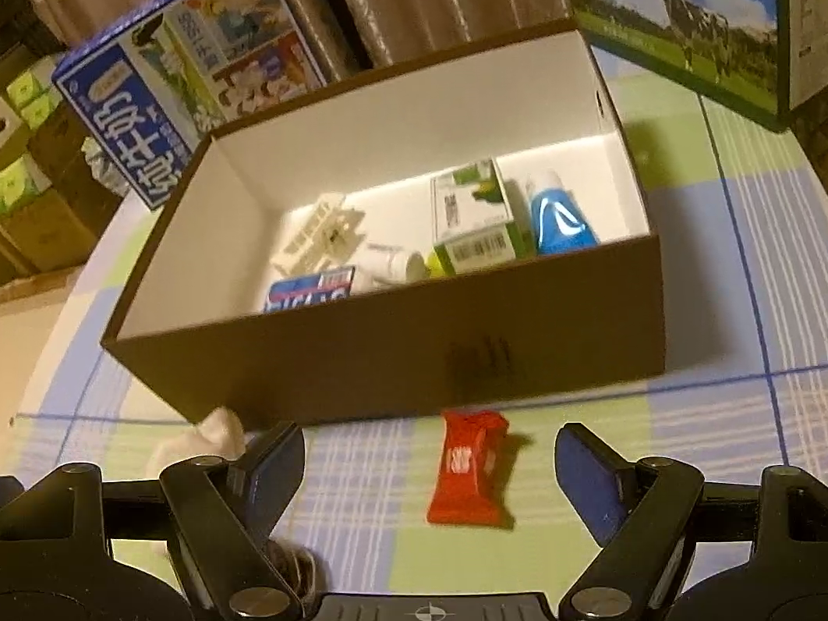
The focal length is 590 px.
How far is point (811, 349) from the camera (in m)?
0.297
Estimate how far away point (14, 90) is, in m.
1.237
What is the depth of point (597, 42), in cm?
57.1
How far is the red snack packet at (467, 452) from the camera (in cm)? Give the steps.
True size ~ 6.3 cm
Edge pixels: (464, 524), (470, 413)
Size in the image = sqrt((470 - 464)**2 + (524 - 413)**2) = 111 px
Distance = focal length * true size / size in the image = 590 * 6.3 / 111 = 33.5 cm
